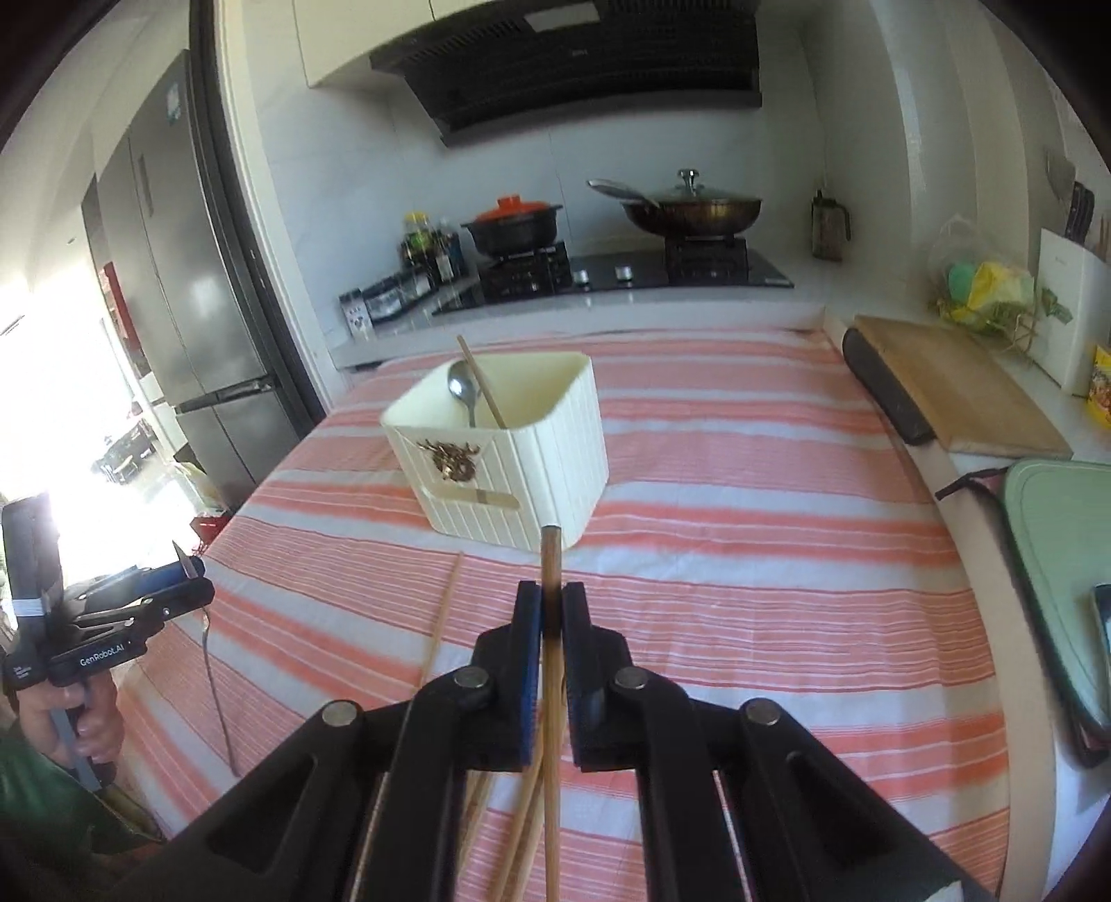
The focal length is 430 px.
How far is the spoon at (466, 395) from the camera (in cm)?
44.6
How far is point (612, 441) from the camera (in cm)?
46.0
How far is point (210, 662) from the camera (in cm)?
30.7
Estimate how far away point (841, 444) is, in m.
0.377
